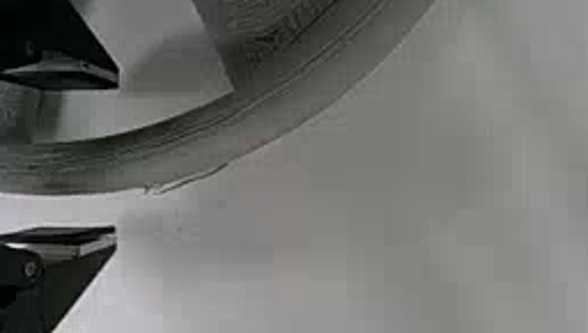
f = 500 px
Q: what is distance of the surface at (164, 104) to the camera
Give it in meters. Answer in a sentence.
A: The surface at (164, 104) sits 0.184 meters from the camera.
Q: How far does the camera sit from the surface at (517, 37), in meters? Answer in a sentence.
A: The surface at (517, 37) sits 0.171 meters from the camera.
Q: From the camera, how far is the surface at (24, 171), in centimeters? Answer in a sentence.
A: The estimated depth of the surface at (24, 171) from the camera is 13.9 centimeters.
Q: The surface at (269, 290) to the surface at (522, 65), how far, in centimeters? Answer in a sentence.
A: Measured in 3D, the distance from the surface at (269, 290) to the surface at (522, 65) is 12.1 centimeters.
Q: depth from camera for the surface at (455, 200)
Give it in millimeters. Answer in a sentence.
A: In this image, the depth of the surface at (455, 200) is roughly 173 millimeters.
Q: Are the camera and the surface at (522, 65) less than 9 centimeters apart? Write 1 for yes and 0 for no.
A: 0
